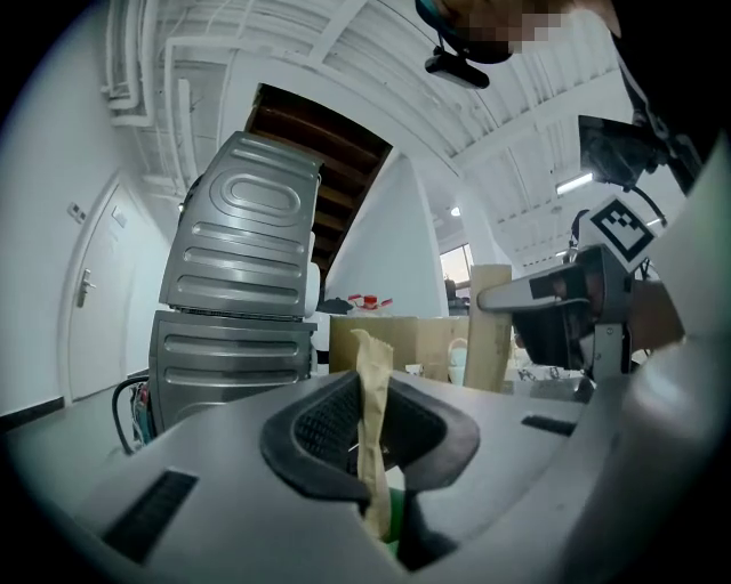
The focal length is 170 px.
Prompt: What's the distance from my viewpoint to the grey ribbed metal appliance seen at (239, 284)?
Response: 46.6 cm

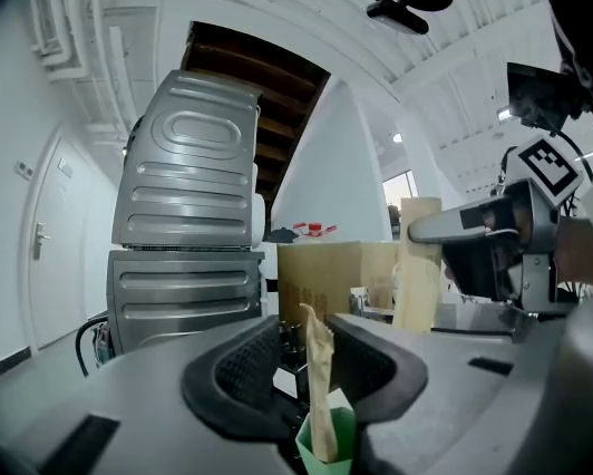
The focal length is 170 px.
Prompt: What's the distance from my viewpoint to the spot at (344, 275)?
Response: 52.2 cm

